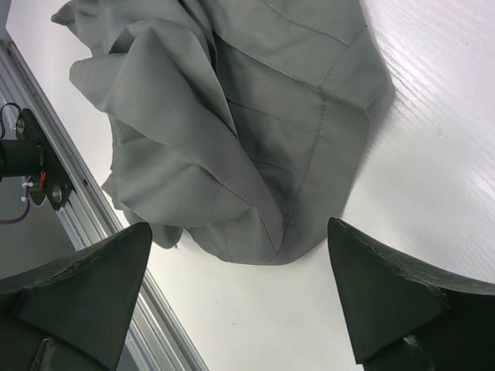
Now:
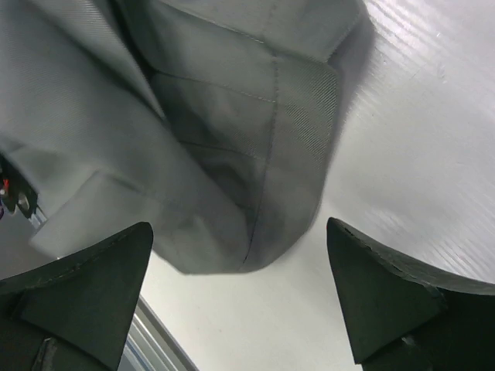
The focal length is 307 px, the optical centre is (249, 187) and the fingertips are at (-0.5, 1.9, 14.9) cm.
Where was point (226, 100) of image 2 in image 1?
[279, 128]
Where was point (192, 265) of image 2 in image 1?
[235, 252]
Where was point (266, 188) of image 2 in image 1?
[300, 199]
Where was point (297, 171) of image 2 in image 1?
[327, 188]
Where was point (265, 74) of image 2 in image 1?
[314, 113]
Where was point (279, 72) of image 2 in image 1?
[325, 112]
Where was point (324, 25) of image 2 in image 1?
[366, 85]
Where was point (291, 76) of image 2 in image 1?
[334, 117]
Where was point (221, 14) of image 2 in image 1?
[290, 67]
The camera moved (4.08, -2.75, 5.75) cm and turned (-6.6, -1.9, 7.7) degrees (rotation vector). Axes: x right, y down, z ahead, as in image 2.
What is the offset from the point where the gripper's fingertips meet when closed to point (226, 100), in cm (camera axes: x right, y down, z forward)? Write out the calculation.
Same point in image 1: (279, 128)
Lens distortion: small
Without the rotation = (279, 128) rotated by (6.6, 1.9, -7.7) degrees = (279, 86)
Shift in x = 279 − 226 = 53 px
Pixels from centre = 279 − 249 = 30 px
Depth = (focal length × move right − pixels from centre × move ahead) / shift = (307 × 4.08 − 30 × 5.75) / 53 = (1252.56 − 172.5) / 53 = 1080.06 / 53 = 20.4 cm
Right of the camera = (x − centre x) × depth / focal length = (226 − 249) × 20.4 / 307 = -1.5 cm
Down from the camera = (y − centre y) × depth / focal length = (100 − 187) × 20.4 / 307 = -5.8 cm
Offset = (right, down, depth) − fingertips = (-1.5, -5.8, 20.4) − (-0.5, 1.9, 14.9) = (-1.0, -7.7, 5.5) cm
Would closing now pinch that exact spot? no
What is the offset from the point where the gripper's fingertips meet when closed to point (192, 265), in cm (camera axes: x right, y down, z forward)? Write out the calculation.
Same point in image 1: (235, 252)
Lens distortion: small
Without the rotation = (235, 252) rotated by (6.6, 1.9, -7.7) degrees = (252, 216)
Shift in x = 252 − 192 = 60 px
Pixels from centre = 252 − 249 = 3 px
Depth = (focal length × move right − pixels from centre × move ahead) / shift = (307 × 4.08 − 3 × 5.75) / 60 = (1252.56 − 17.25) / 60 = 1235.31 / 60 = 20.6 cm
Right of the camera = (x − centre x) × depth / focal length = (192 − 249) × 20.6 / 307 = -3.8 cm
Down from the camera = (y − centre y) × depth / focal length = (265 − 187) × 20.6 / 307 = 5.2 cm
Offset = (right, down, depth) − fingertips = (-3.8, 5.2, 20.6) − (-0.5, 1.9, 14.9) = (-3.3, 3.3, 5.7) cm
Would closing now pinch that exact spot? no
